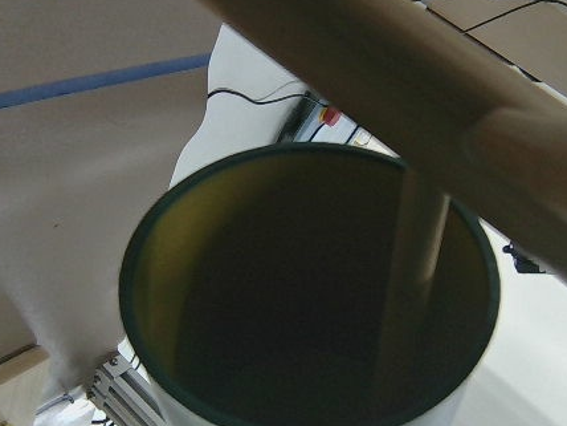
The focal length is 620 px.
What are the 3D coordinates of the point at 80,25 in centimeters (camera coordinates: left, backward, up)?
(11.1, -34.5, 10.2)

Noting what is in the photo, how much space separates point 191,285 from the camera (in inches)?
6.20

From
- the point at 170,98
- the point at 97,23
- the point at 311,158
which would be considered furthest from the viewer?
the point at 170,98

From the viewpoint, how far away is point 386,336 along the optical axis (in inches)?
6.07

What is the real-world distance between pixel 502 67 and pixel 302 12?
38 millimetres

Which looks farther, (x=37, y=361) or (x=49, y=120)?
(x=37, y=361)

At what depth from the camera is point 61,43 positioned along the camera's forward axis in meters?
0.342

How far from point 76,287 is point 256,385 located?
0.378 metres

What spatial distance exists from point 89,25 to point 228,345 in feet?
0.791

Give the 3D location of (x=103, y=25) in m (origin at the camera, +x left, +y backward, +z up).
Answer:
(0.102, -0.358, 0.106)

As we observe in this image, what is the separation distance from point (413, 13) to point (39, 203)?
0.355 meters

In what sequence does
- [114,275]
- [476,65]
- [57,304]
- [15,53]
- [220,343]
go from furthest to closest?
[114,275], [57,304], [15,53], [220,343], [476,65]

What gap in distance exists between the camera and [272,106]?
0.837 m

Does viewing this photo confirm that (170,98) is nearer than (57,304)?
Yes

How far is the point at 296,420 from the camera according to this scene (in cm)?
17.8

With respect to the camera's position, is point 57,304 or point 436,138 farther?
point 57,304

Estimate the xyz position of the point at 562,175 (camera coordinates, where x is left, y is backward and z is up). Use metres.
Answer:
(-0.040, -0.088, 0.005)

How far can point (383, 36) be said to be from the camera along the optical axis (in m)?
0.113

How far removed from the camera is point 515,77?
0.362 ft

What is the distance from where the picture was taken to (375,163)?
0.485 feet

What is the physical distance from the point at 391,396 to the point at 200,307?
0.182 feet

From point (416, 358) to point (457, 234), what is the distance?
3.7 cm

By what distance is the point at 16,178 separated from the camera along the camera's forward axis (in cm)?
38.3
